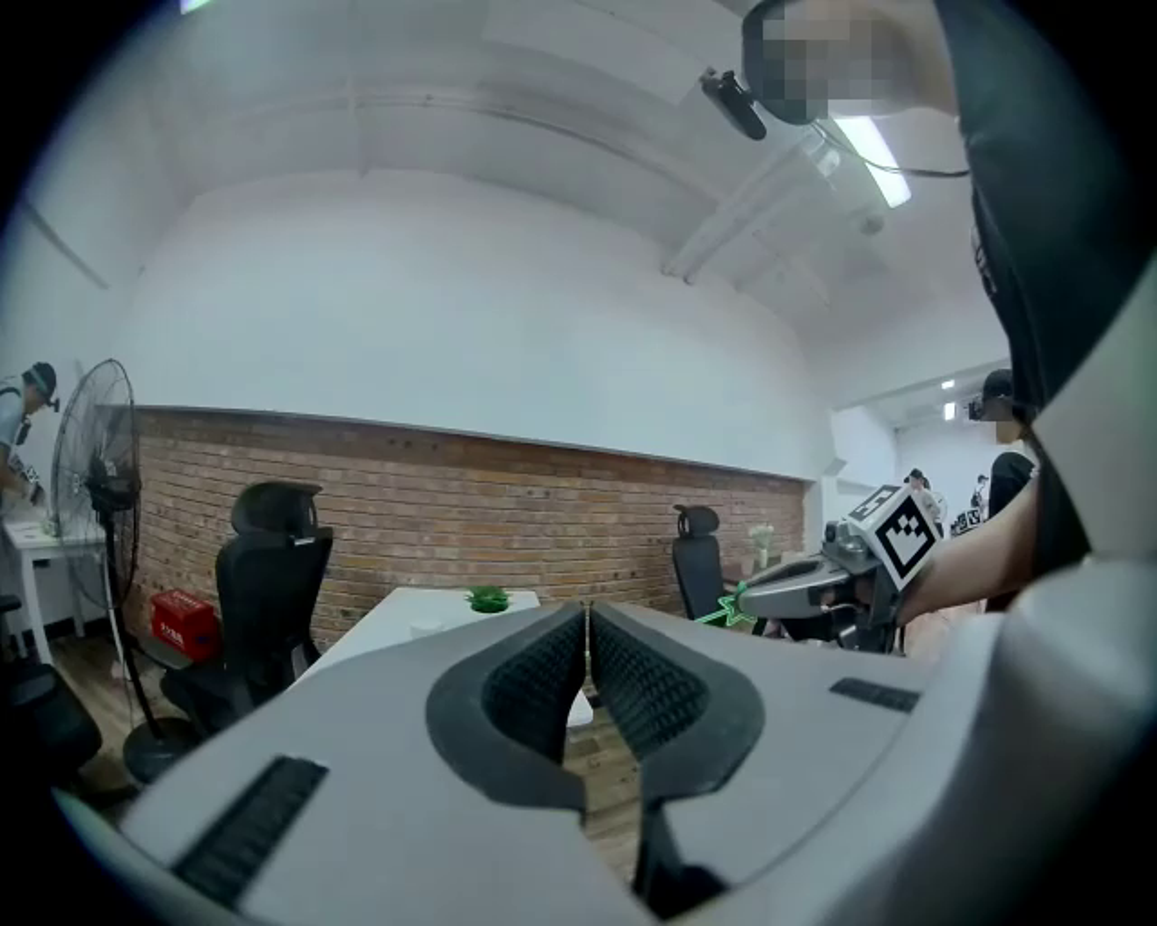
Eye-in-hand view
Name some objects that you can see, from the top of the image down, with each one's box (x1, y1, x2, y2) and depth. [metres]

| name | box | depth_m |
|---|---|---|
| black office chair | [673, 505, 725, 620] | 1.208 |
| green potted plant | [748, 524, 774, 570] | 1.616 |
| green potted plant | [466, 586, 510, 615] | 0.678 |
| white desk | [298, 588, 593, 727] | 0.669 |
| white cup | [410, 617, 445, 638] | 0.546 |

